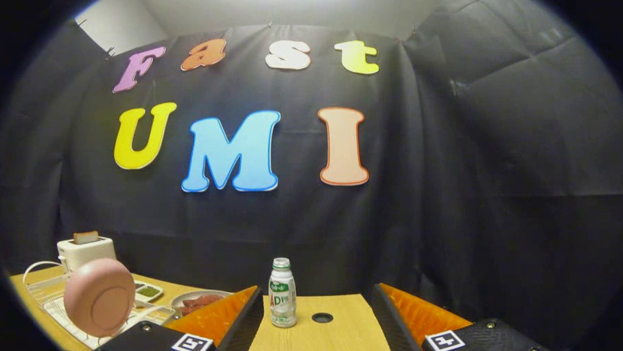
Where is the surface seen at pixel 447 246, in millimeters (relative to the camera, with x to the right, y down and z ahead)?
(428, 246, 580)

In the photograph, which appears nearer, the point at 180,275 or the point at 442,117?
the point at 180,275

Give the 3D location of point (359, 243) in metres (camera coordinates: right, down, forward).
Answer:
(0.150, 0.242, 0.662)

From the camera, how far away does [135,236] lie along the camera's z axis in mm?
587

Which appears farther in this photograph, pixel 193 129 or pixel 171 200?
pixel 193 129

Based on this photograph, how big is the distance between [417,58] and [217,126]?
87.8 centimetres

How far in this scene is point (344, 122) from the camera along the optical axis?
732mm

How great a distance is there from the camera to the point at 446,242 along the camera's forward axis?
0.588m

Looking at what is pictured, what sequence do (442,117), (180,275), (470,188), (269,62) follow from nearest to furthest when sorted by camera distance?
(470,188) < (180,275) < (442,117) < (269,62)

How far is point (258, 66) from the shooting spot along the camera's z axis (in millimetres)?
773

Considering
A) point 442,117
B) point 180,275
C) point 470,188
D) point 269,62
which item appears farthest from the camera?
point 269,62

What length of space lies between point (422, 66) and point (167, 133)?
3.405 ft

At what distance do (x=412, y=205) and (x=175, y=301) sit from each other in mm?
813

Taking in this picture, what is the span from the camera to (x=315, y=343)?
328 millimetres

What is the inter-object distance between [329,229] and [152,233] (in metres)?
0.603

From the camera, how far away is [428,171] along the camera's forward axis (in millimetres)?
711

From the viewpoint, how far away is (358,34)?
892 millimetres

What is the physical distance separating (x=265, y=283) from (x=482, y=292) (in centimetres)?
64.2

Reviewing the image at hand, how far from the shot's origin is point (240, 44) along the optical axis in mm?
800

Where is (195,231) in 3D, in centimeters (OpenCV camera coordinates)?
(-36.6, 19.0, 62.1)

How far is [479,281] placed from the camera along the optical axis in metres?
0.413

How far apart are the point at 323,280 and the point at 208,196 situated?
466 mm

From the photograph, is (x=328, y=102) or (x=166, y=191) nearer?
(x=166, y=191)
